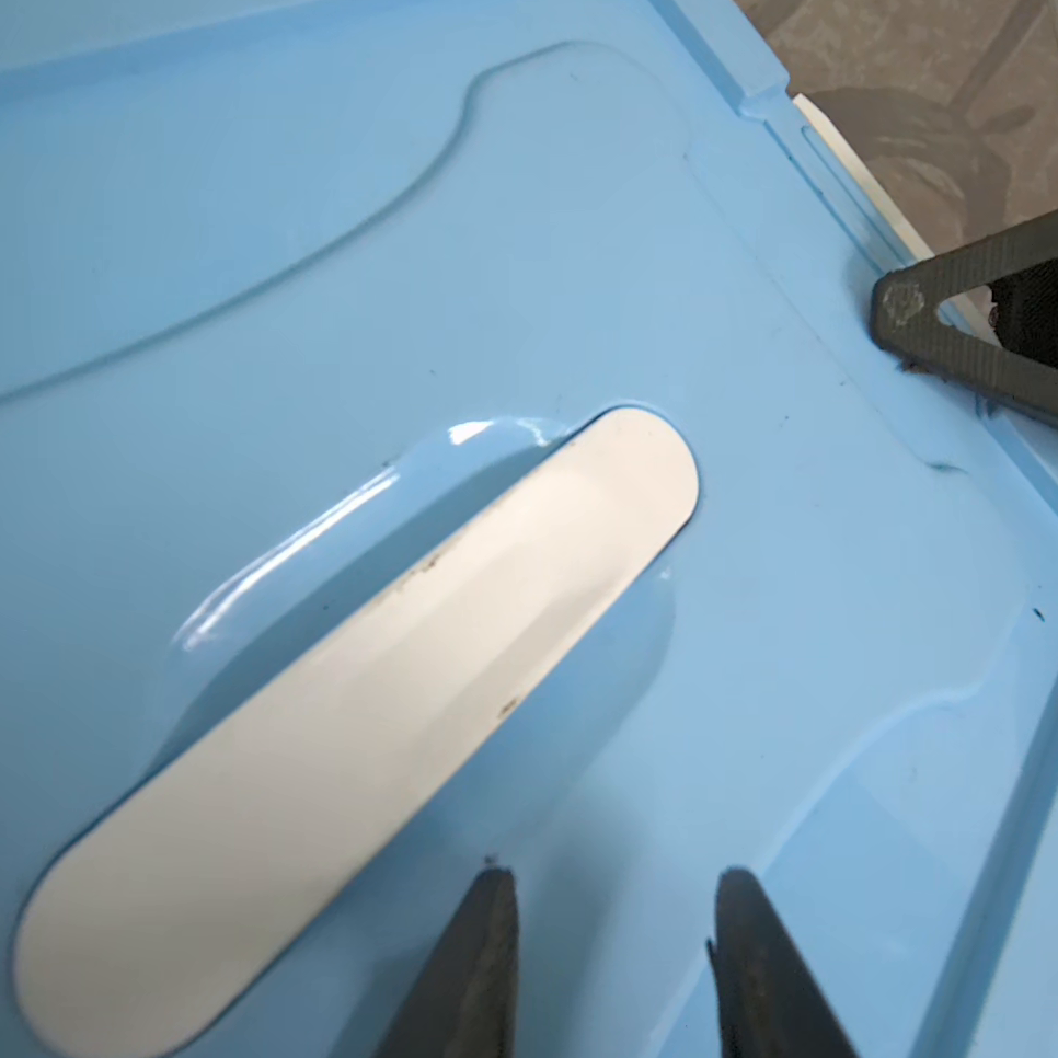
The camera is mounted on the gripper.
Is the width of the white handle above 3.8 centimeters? no
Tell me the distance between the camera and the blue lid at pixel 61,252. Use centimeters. Maybe 10 centimeters.
